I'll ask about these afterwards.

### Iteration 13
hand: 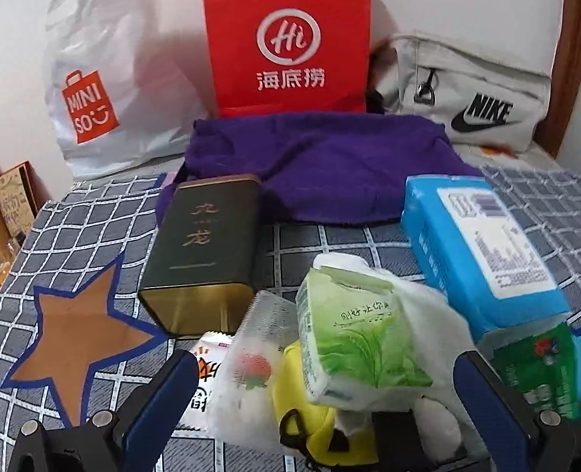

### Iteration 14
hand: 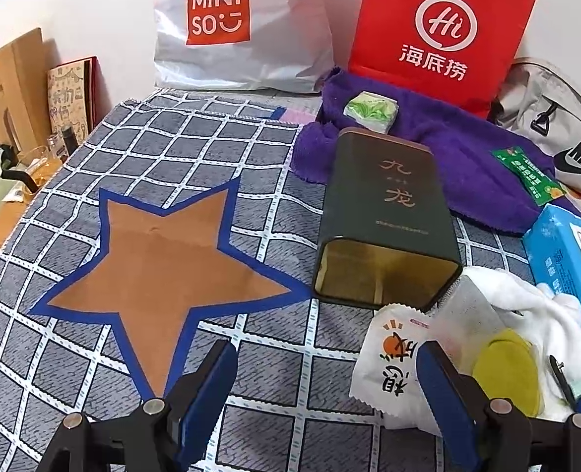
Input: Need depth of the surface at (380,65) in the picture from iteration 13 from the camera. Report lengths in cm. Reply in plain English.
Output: 43.8 cm, roughly.
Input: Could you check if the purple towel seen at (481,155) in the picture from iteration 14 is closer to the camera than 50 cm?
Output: yes
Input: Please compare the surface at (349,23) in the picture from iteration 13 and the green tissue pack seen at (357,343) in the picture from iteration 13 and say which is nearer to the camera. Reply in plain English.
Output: Looks like the green tissue pack seen at (357,343) in the picture from iteration 13.
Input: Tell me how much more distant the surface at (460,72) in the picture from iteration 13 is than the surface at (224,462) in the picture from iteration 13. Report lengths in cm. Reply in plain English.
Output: 22.5 cm behind.
